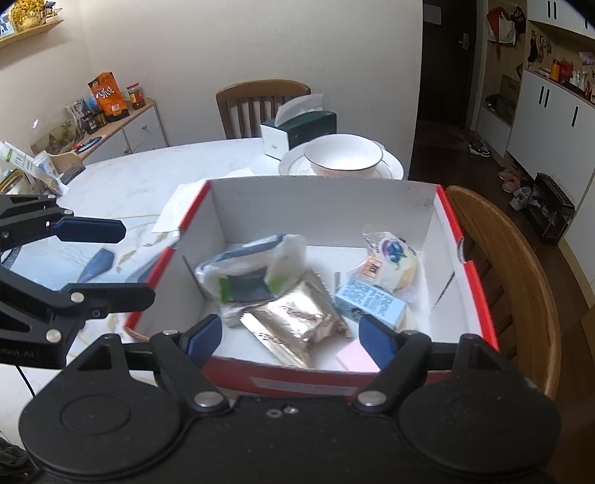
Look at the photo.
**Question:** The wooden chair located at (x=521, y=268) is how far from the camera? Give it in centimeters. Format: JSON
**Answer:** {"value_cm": 29.7}

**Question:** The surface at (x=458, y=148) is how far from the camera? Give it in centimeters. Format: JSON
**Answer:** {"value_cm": 209.1}

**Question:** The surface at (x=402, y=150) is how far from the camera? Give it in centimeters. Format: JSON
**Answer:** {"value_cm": 125.9}

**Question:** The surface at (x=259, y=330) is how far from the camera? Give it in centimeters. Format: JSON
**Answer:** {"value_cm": 26.6}

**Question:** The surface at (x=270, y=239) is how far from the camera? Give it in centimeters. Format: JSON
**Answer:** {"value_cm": 25.9}

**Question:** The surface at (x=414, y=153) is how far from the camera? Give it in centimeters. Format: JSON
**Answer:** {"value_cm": 204.1}

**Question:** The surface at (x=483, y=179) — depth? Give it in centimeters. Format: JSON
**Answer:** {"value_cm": 176.6}

